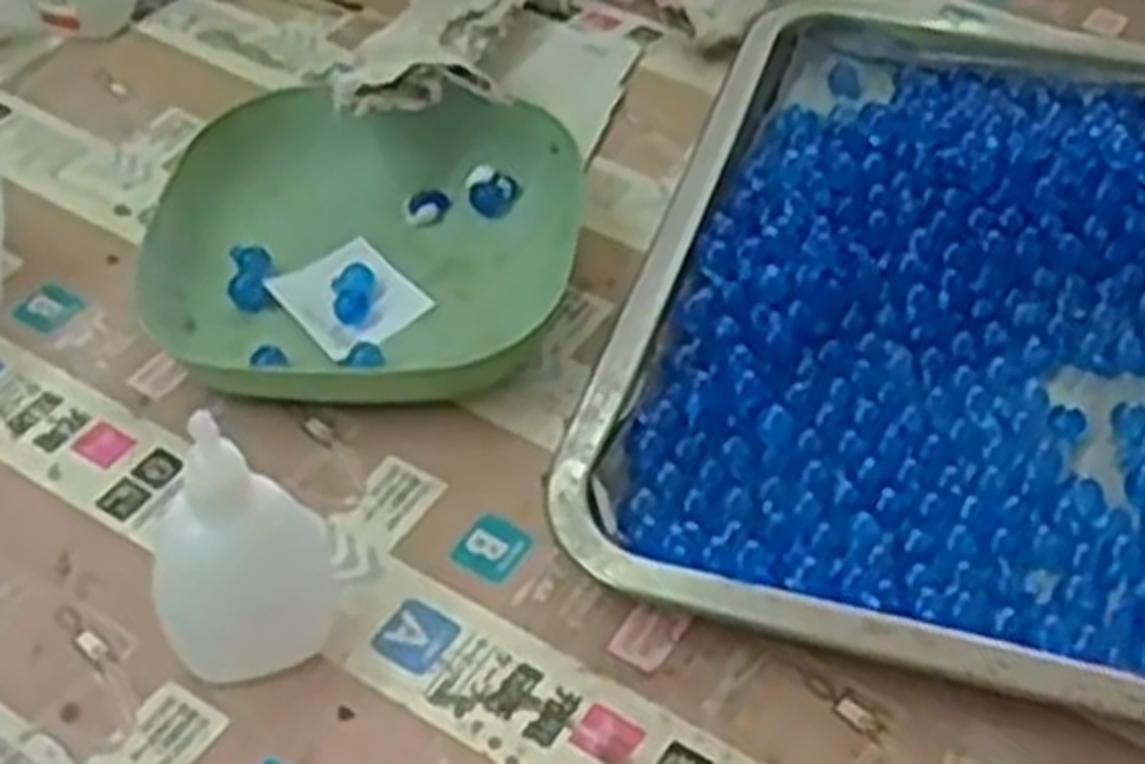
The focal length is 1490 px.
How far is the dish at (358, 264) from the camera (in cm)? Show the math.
Opposite edges: (140, 247), (576, 247)
Physical span ≈ 15.2 cm
Span in the image = 576 - 140 = 436 px
Distance = focal length × physical span / span in the image = 1490 × 15.2 / 436 = 51.9 cm
